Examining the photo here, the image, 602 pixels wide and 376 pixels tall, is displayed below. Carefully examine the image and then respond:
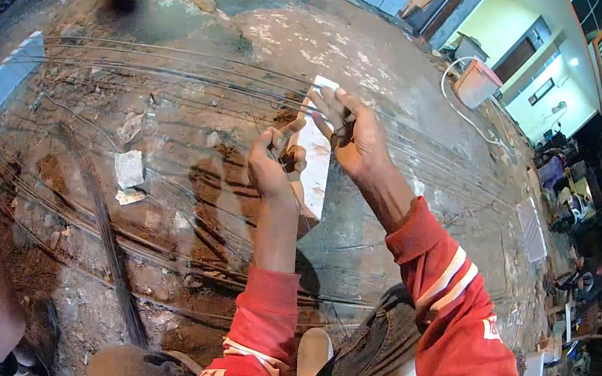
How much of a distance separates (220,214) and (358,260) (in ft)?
1.560

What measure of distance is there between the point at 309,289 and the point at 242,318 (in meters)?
0.400

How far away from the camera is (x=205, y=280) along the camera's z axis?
1.880 ft

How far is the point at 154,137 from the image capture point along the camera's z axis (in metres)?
0.707

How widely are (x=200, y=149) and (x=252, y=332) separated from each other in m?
0.636

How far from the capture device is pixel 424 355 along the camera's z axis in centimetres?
24.2

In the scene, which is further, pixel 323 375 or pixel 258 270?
pixel 323 375

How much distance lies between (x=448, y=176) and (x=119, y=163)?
1.662 metres

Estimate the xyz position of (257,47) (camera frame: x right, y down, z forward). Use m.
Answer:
(-0.262, -0.826, 1.215)

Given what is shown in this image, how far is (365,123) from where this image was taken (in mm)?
291

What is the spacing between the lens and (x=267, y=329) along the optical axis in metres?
0.283

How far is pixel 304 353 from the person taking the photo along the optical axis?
0.535m

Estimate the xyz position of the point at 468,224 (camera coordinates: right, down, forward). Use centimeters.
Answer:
(97.9, 21.8, 113.5)

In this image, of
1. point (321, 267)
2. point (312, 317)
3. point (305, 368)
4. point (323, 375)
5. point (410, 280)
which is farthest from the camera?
point (321, 267)

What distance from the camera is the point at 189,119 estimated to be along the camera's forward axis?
2.612 ft

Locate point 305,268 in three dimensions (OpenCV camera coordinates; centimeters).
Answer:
(1.3, 24.5, 69.6)

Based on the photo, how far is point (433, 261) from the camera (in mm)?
260

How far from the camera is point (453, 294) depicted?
23.3 cm

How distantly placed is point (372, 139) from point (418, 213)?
0.365ft

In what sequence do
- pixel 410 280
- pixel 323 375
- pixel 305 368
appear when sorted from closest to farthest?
pixel 410 280, pixel 323 375, pixel 305 368

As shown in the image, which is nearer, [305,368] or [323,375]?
[323,375]

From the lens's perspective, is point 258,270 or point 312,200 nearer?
point 258,270

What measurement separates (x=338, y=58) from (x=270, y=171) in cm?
158.1
